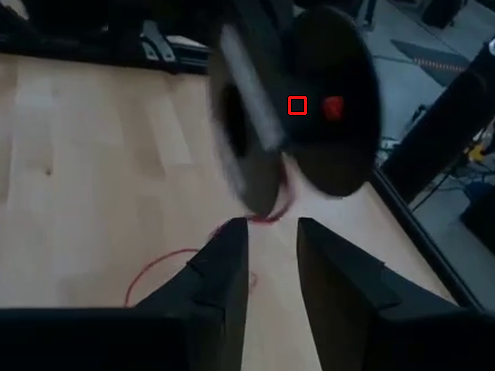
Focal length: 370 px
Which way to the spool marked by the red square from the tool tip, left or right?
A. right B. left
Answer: A
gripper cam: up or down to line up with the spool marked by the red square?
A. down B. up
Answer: B
